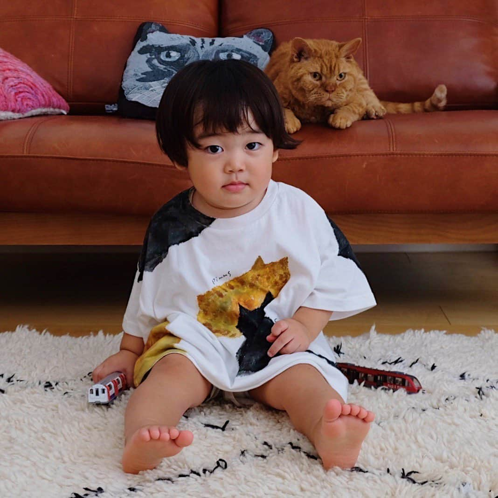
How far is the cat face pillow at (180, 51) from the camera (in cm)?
212.3
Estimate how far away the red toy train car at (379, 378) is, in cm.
160.1
